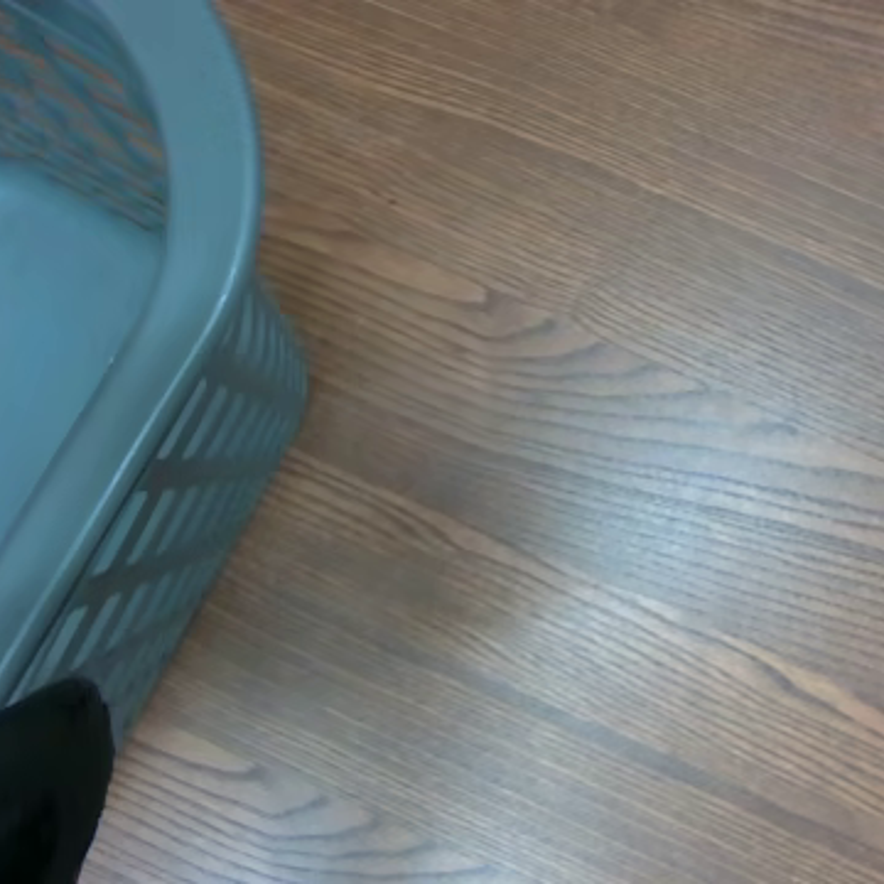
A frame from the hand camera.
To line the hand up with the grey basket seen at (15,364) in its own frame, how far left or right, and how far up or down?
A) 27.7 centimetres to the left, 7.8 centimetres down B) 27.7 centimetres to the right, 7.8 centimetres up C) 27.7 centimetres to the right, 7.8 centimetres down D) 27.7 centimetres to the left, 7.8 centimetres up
A
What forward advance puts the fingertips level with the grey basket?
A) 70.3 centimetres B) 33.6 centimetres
B
